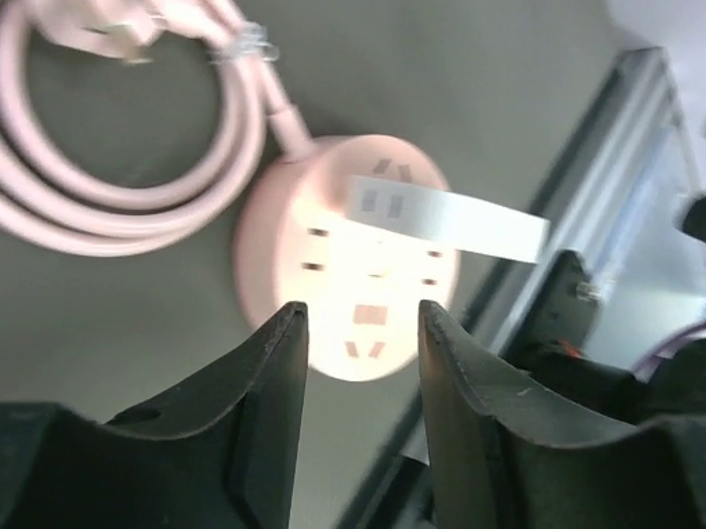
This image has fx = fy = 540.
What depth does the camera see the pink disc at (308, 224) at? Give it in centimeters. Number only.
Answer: 19.6
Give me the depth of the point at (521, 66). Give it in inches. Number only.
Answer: 12.6
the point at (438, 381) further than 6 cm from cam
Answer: yes
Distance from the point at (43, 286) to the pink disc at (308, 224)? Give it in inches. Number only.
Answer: 3.5
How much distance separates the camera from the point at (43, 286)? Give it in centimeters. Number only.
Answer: 16.8
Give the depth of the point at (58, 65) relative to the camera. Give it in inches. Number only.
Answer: 6.4
